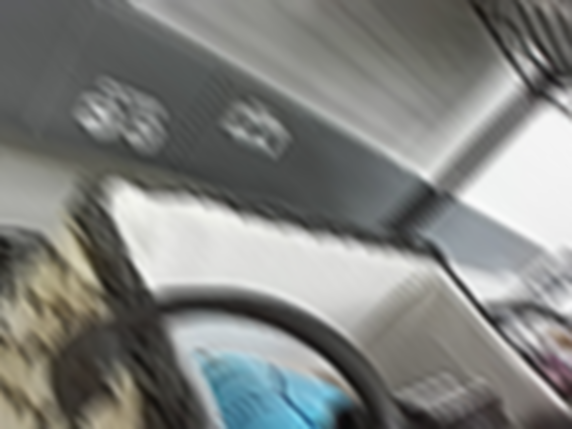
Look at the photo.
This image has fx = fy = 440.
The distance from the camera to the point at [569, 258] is one hundred seventy-nine centimetres.
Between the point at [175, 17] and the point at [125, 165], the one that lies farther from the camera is the point at [125, 165].
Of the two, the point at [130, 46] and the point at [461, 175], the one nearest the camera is the point at [130, 46].
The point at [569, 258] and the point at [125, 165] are one hundred eighty-eight centimetres apart.
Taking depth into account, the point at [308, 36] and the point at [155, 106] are nineteen centimetres apart.
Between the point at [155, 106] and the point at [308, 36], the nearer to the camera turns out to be the point at [155, 106].
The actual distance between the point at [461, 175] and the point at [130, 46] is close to fifty-three centimetres.
